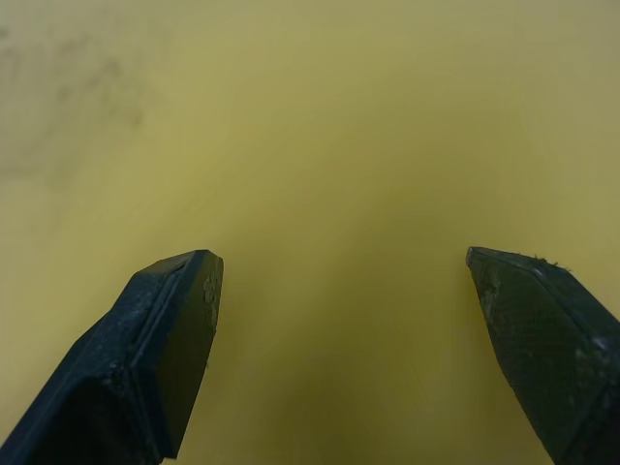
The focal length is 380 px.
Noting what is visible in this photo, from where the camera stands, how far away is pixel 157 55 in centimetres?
14.8

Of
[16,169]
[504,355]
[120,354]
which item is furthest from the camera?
[16,169]

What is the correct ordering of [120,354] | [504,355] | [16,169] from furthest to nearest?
[16,169] > [504,355] > [120,354]

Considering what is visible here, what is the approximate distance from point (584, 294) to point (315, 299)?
55 mm

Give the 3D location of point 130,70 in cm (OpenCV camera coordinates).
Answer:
(-7.1, -6.4, 14.7)

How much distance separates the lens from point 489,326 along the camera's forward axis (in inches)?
3.54

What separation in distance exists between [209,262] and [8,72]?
138 mm

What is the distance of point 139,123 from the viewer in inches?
5.38

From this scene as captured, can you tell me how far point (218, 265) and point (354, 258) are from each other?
3.5 centimetres

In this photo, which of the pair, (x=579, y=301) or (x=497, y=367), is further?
(x=497, y=367)

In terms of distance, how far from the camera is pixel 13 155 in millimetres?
136

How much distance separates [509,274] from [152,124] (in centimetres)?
12.3

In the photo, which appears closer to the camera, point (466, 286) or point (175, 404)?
point (175, 404)

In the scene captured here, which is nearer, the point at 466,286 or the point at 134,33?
the point at 466,286

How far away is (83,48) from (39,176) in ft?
0.195

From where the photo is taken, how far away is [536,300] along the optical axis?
72 millimetres

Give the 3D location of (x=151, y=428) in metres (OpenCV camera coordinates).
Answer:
(-0.026, 0.032, 0.062)

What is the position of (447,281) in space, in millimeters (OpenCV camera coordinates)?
(35, 12, 99)

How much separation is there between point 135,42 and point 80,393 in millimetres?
145

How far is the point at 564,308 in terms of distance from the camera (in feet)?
0.214

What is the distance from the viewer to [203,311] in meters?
0.082

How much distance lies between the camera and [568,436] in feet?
0.207

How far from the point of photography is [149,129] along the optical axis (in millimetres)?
135
